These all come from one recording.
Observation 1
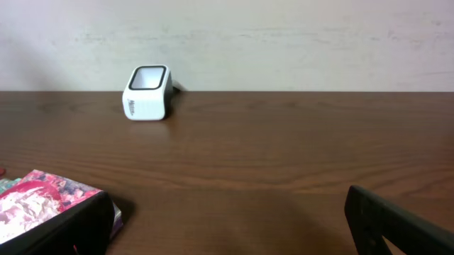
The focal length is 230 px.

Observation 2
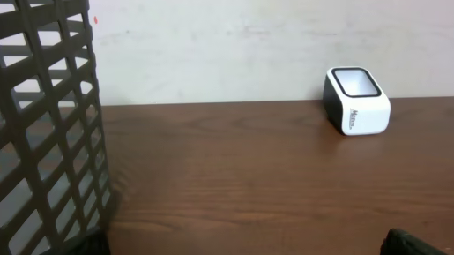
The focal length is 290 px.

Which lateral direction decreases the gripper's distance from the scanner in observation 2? right
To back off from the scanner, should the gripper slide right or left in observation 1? right
